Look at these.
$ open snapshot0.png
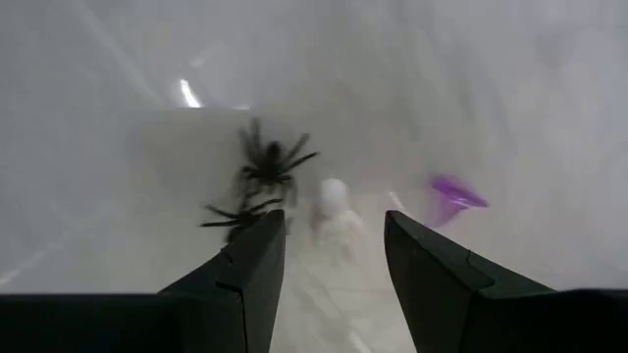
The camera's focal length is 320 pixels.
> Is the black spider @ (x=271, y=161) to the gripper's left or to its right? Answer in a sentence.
For the black spider @ (x=271, y=161), it's left.
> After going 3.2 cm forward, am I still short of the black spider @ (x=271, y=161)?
no
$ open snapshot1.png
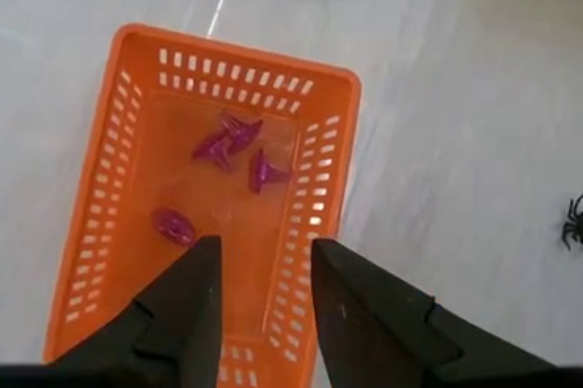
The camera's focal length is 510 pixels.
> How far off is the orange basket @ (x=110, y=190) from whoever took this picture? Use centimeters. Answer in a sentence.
The camera is 24.9 cm from the orange basket @ (x=110, y=190).
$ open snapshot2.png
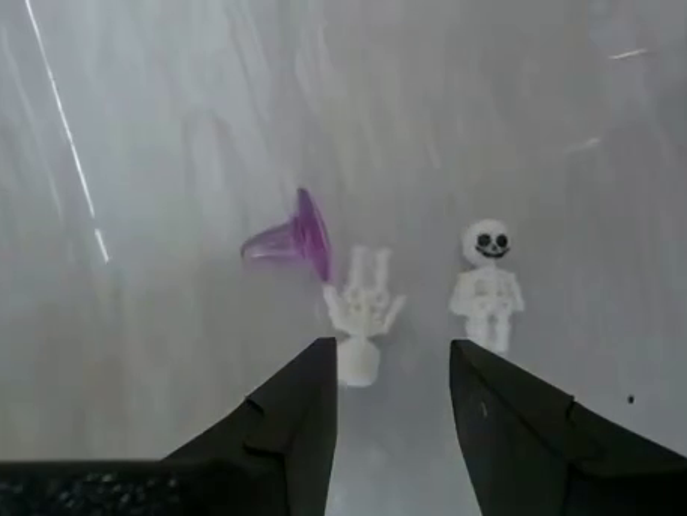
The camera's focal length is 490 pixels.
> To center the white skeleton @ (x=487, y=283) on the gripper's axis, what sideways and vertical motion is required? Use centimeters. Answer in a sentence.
Shift 2.8 cm right and 0.7 cm up.
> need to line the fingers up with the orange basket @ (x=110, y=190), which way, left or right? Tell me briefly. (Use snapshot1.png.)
From what I can see, left.
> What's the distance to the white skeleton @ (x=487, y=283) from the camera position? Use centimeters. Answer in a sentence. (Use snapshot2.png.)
That's 13.6 cm.
